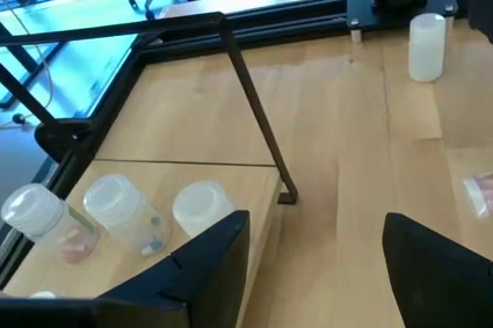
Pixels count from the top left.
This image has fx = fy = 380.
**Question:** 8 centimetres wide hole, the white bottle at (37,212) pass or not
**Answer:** yes

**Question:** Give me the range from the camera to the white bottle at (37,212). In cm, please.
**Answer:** 25.6

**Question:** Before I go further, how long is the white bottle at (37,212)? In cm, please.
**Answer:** 6.7

